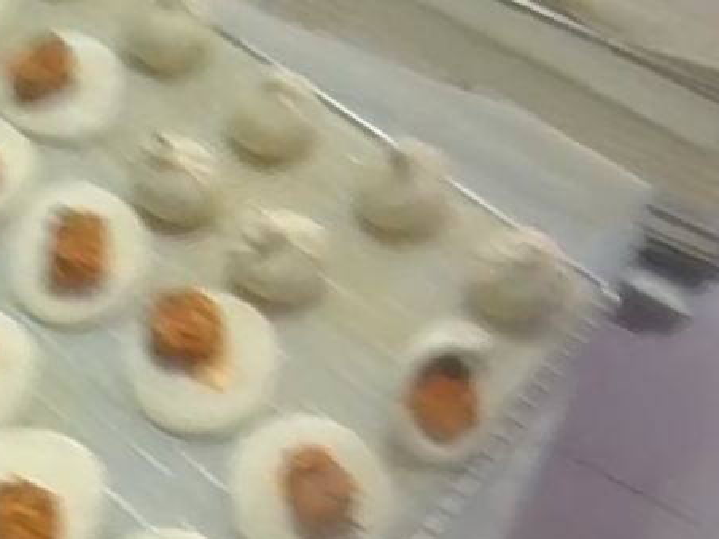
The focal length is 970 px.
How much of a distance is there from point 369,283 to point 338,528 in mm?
160

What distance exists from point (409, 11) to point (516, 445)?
13.99 inches

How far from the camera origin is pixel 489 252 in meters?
0.580

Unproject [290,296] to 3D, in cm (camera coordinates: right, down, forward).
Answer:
(-4.1, 1.6, 56.1)

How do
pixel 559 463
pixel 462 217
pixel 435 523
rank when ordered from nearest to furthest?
pixel 435 523, pixel 462 217, pixel 559 463

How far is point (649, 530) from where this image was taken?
157.5 cm

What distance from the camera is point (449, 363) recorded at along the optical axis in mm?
525

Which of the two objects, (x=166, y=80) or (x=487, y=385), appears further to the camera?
(x=166, y=80)

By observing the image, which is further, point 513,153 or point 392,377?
point 513,153

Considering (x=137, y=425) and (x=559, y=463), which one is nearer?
(x=137, y=425)

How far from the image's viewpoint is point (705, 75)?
0.701 meters

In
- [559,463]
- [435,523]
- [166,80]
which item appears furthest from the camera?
[559,463]

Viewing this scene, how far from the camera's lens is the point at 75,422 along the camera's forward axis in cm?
51.8

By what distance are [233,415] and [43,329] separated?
0.399 ft

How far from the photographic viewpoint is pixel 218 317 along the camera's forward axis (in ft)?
1.773

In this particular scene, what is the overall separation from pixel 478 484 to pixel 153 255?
0.763 ft

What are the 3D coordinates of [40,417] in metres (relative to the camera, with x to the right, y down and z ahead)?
(-0.177, 0.082, 0.519)

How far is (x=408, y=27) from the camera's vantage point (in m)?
0.747

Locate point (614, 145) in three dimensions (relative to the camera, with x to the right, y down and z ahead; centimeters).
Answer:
(17.6, -8.5, 70.7)

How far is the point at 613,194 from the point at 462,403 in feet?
0.663

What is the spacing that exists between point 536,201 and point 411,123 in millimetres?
100

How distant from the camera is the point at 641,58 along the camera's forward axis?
2.305 ft

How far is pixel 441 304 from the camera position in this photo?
0.587 m
